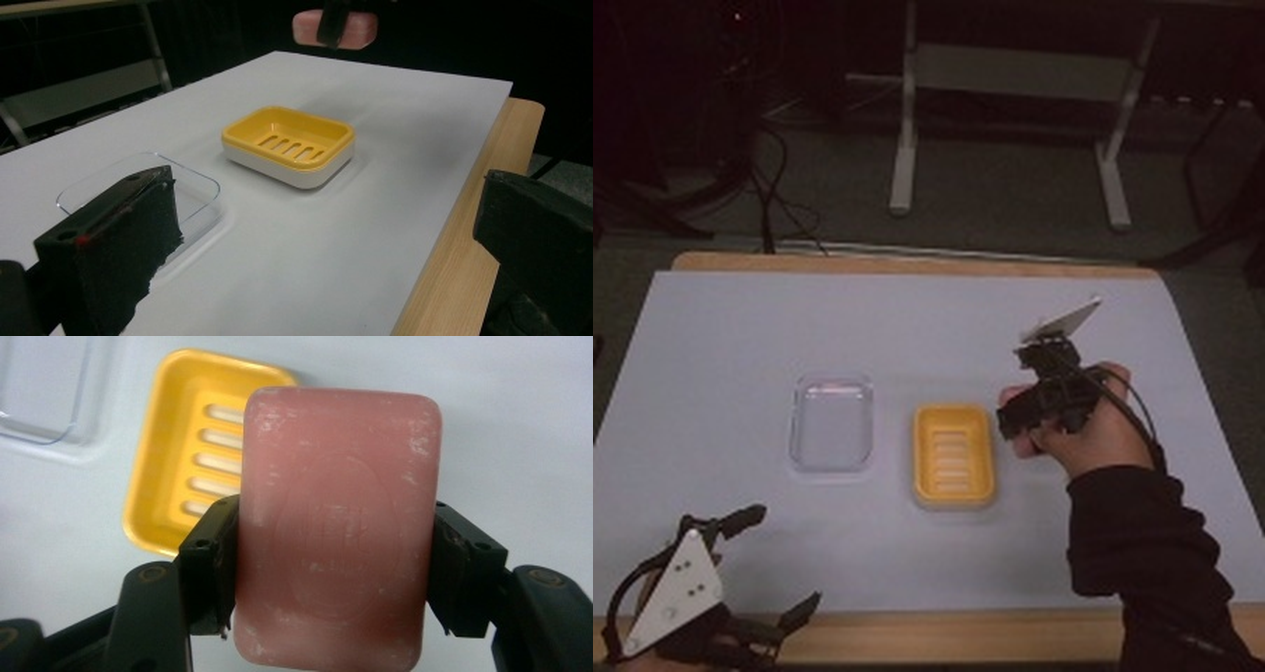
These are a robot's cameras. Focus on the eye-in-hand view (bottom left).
Find the depth of the slotted yellow dish @ (173, 453). (in cm) Format: JSON
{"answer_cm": 20.9}
What's the length of the vector from the slotted yellow dish @ (173, 453) to pixel (307, 458) (cm)? Format: JSON
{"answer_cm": 16.7}
i need the depth for pixel (62, 371)
(in cm) Format: JSON
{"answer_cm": 23.0}
How far is pixel (290, 609) from where the picture was taken (cm)? Format: JSON
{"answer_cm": 7.1}
Can you measure pixel (452, 495) to pixel (413, 455) (cm)? Format: JSON
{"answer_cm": 16.6}
What's the straight distance from pixel (513, 502) over to pixel (290, 609) (cm)? Format: JSON
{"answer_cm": 20.5}
what depth is pixel (413, 455) at
(in cm) Format: JSON
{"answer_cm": 6.6}
Report the depth value at pixel (304, 643). (in cm) Format: JSON
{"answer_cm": 7.1}
